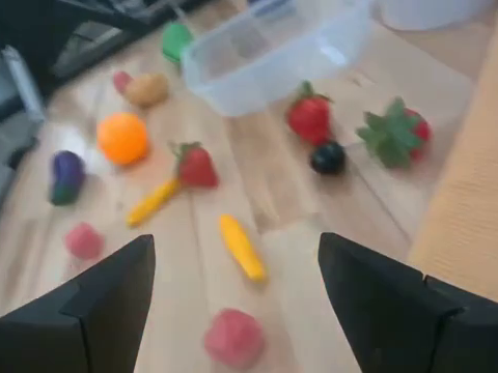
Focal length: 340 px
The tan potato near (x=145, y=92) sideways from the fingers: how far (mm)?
left by 87 mm
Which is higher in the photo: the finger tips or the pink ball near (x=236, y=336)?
the finger tips
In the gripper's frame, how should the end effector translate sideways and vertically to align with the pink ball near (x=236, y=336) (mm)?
right by 5 mm, down by 75 mm
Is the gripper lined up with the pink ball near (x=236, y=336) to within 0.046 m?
no
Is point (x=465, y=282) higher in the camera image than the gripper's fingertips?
no
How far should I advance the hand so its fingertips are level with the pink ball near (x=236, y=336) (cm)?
3.8 cm
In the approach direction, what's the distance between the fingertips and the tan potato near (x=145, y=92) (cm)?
34.3 cm
